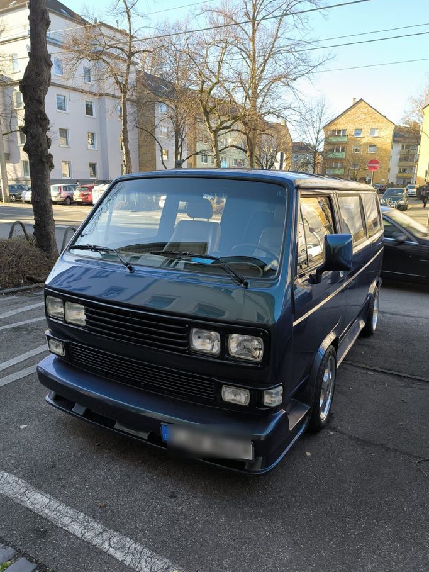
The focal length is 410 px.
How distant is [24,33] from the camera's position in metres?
38.6

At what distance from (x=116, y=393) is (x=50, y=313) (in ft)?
2.78

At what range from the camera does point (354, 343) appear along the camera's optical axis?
5.46 metres

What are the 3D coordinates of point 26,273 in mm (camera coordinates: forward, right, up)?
(7702, -3527, 235)

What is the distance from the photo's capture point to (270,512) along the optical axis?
2.51m

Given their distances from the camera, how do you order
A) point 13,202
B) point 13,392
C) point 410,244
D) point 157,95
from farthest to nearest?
point 13,202 → point 157,95 → point 410,244 → point 13,392

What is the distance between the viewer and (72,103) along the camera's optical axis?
41.4 meters

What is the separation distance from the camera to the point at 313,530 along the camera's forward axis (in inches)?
93.7

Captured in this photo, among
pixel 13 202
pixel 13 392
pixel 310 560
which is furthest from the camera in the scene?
pixel 13 202

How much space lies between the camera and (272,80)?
73.5 feet

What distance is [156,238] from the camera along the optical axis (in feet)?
10.4

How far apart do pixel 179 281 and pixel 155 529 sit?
1.43m

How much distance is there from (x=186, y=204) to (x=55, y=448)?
6.76 ft

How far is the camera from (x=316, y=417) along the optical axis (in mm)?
3225

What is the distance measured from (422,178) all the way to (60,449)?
6709 cm

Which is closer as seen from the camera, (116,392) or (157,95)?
(116,392)

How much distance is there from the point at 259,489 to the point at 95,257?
198 centimetres

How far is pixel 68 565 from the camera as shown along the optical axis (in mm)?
2094

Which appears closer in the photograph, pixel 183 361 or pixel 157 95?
pixel 183 361

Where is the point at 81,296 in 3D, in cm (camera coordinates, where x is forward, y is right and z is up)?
(279, -91, -7)

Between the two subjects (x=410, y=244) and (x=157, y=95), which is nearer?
(x=410, y=244)

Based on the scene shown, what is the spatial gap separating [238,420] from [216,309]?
2.20 ft

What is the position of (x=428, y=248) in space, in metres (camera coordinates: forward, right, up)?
(7.93, 4.10, 0.72)
